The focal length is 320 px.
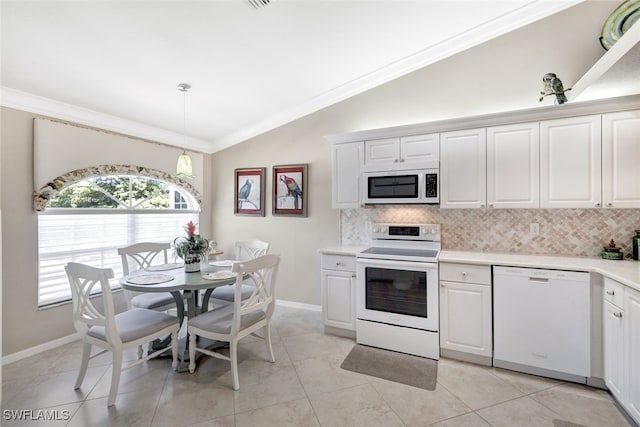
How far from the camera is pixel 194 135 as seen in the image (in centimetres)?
455

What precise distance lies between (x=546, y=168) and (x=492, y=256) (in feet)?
2.94

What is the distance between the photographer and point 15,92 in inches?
112

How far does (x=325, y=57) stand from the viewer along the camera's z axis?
3258 mm

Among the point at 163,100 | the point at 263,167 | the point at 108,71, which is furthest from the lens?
the point at 263,167

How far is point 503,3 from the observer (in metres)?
2.93

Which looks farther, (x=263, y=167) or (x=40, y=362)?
(x=263, y=167)

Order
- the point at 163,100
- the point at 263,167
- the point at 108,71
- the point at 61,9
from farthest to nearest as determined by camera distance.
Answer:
1. the point at 263,167
2. the point at 163,100
3. the point at 108,71
4. the point at 61,9

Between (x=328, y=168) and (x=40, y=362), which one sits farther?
(x=328, y=168)

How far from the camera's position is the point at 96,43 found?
8.22 ft

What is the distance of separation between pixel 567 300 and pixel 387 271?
4.67 feet

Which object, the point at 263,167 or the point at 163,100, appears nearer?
the point at 163,100

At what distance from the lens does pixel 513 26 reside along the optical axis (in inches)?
123

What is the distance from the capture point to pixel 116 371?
2277 mm

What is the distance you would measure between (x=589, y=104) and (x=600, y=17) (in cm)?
101

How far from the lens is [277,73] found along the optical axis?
11.1 ft

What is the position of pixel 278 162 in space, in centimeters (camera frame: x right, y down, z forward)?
(-58, -71, 440)

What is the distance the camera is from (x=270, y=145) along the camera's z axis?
4465mm

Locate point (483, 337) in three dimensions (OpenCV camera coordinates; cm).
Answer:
(142, 108, 276)

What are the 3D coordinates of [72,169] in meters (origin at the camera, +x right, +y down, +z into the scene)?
(-2.52, -0.45, 3.22)

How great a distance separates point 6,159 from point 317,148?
3070 mm

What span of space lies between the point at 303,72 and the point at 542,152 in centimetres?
246

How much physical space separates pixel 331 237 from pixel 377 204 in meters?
0.87
